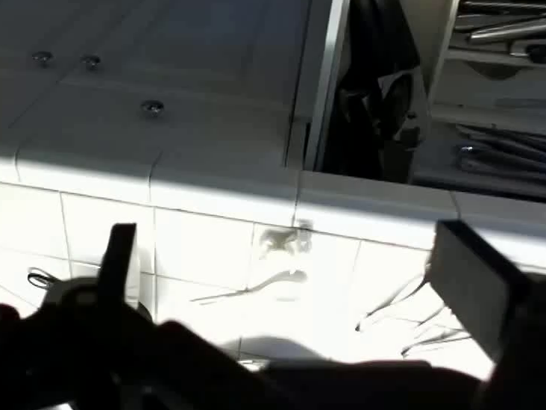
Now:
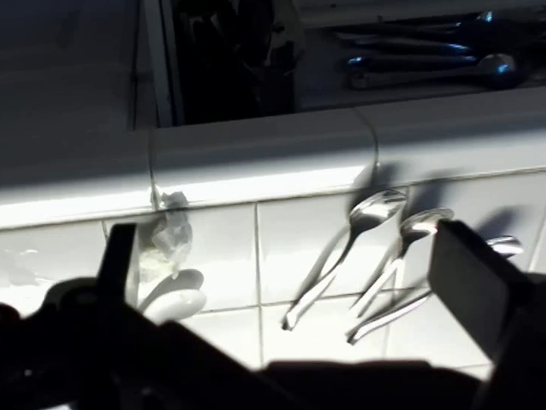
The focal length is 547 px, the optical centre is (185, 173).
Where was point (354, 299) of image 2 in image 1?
[414, 324]
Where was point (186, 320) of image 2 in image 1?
[288, 303]
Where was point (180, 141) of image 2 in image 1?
[320, 185]
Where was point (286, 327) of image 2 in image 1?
[358, 329]
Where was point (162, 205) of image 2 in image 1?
[296, 224]
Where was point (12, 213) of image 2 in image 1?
[198, 203]
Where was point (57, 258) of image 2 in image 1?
[215, 238]
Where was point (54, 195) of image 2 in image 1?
[228, 199]
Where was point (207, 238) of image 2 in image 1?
[321, 253]
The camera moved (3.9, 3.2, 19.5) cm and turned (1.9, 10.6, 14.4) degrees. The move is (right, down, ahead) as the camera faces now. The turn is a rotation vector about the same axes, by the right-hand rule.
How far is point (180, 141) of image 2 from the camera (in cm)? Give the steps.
In image 1: (320, 185)
Lens distortion: small
Corrected for the turn = (320, 185) rotated by (-1.9, -10.6, -14.4) degrees = (218, 182)
Shift in y = 182 - 141 = 41 px
Pixels from centre = 182 - 173 = 9 px
Depth = (focal length * move down - pixels from centre * move ahead) / shift = (547 * 3.2 - 9 * 19.5) / 41 = (1750.4 - 175.5) / 41 = 1574.9 / 41 = 38.4 cm
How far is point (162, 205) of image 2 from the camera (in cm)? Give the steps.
In image 1: (296, 224)
Lens distortion: small
Corrected for the turn = (296, 224) rotated by (-1.9, -10.6, -14.4) degrees = (206, 225)
Shift in x = 206 - 162 = 44 px
Pixels from centre = 206 - 185 = 21 px
Depth = (focal length * move right - pixels from centre * move ahead) / shift = (547 * 3.9 - 21 * 19.5) / 44 = (2133.3 - 409.5) / 44 = 1723.8 / 44 = 39.2 cm
